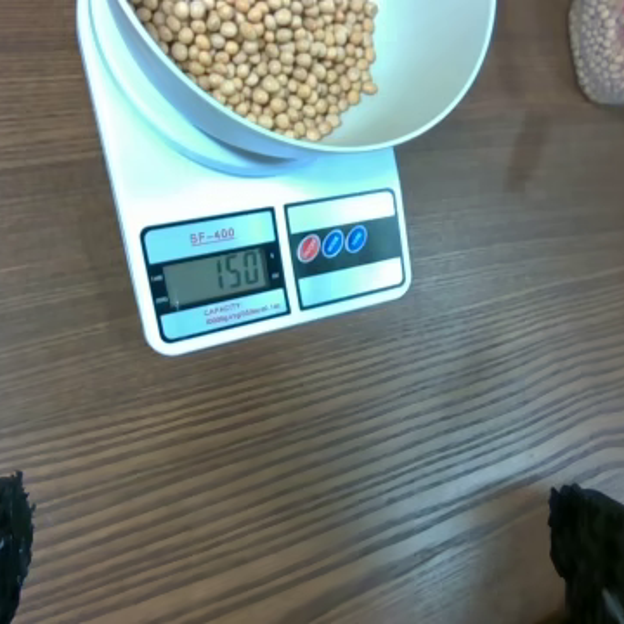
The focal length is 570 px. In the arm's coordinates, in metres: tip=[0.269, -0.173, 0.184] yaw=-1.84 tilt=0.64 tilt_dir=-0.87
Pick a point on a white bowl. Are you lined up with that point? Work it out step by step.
White bowl: at (432, 35)
Going straight down, the gripper lands at: (147, 400)
Gap right in the picture ≈ 0.114 m
Gap up in the picture ≈ 0.173 m
Picture right, in the arm's axes = (cos(yaw), sin(yaw)) = (cos(-1.84), sin(-1.84)) = (-0.266, -0.964)
Picture up, in the arm's axes = (-sin(yaw), cos(yaw)) = (0.964, -0.266)
Move = gap right · picture right + gap up · picture up = 0.114 · (-0.266, -0.964) + 0.173 · (0.964, -0.266) = (0.136, -0.156) m
Target = tip + move = (0.269, -0.173) + (0.136, -0.156) = (0.405, -0.329) m
Distance to move = √(0.136² + (-0.156)²) = 0.207 m
Lined up (within 0.02 m)? 0.207 ≥ 0.02, so no
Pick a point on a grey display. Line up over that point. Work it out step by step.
Grey display: at (224, 276)
Going straight down, the gripper lands at: (147, 400)
Gap right in the picture ≈ 0.033 m
Gap up in the picture ≈ 0.061 m
Picture right, in the arm's axes = (cos(yaw), sin(yaw)) = (cos(-1.84), sin(-1.84)) = (-0.266, -0.964)
Picture up, in the arm's axes = (-sin(yaw), cos(yaw)) = (0.964, -0.266)
Move = gap right · picture right + gap up · picture up = 0.033 · (-0.266, -0.964) + 0.061 · (0.964, -0.266) = (0.050, -0.048) m
Target = tip + move = (0.269, -0.173) + (0.050, -0.048) = (0.319, -0.221) m
Distance to move = √(0.050² + (-0.048)²) = 0.069 m
Already lined up (within 0.02 m)? 0.069 ≥ 0.02, so no
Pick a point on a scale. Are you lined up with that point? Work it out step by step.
Scale: at (266, 236)
Going straight down, the gripper lands at: (147, 400)
Gap right in the picture ≈ 0.053 m
Gap up in the picture ≈ 0.082 m
Picture right, in the arm's axes = (cos(yaw), sin(yaw)) = (cos(-1.84), sin(-1.84)) = (-0.266, -0.964)
Picture up, in the arm's axes = (-sin(yaw), cos(yaw)) = (0.964, -0.266)
Move = gap right · picture right + gap up · picture up = 0.053 · (-0.266, -0.964) + 0.082 · (0.964, -0.266) = (0.065, -0.073) m
Target = tip + move = (0.269, -0.173) + (0.065, -0.073) = (0.334, -0.246) m
Distance to move = √(0.065² + (-0.073)²) = 0.098 m
Lined up (within 0.02 m)? 0.098 ≥ 0.02, so no
